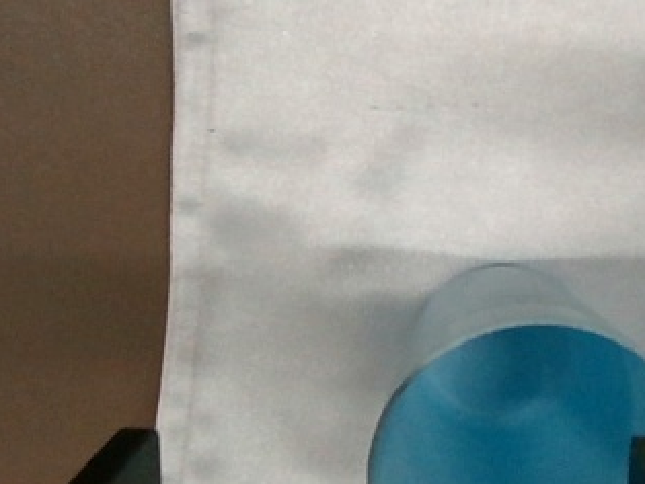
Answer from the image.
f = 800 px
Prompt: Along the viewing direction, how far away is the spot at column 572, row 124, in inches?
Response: 9.5 in

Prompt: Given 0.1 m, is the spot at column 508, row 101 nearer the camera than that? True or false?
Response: false

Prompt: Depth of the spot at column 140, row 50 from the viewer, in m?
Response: 0.256 m

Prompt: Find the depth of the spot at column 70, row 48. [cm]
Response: 25.9 cm

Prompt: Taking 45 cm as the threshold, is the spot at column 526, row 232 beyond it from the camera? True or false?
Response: false

